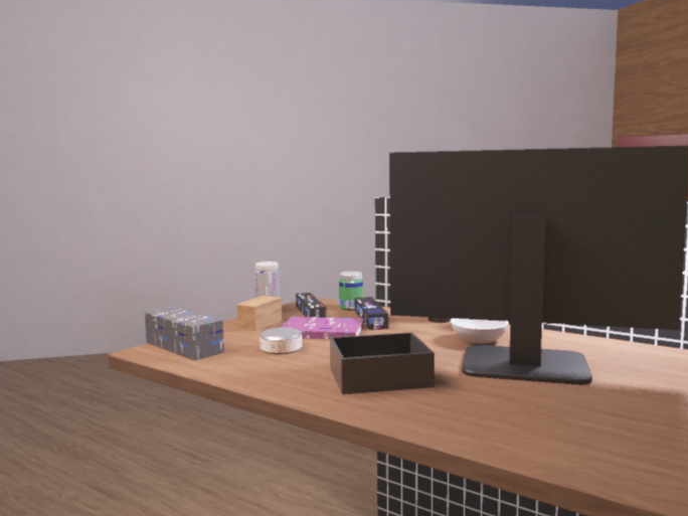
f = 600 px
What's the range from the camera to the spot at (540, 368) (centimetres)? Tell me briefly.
Looks like 106 centimetres.

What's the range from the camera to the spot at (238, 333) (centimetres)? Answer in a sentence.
That's 136 centimetres.

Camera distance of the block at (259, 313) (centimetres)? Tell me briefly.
Roughly 138 centimetres.

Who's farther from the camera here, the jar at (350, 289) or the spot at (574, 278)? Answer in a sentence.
I'd go with the jar at (350, 289).

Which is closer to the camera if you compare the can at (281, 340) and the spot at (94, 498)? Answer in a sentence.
The can at (281, 340) is the nearer one.

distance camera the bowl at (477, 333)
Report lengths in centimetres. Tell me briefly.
122 centimetres, roughly.

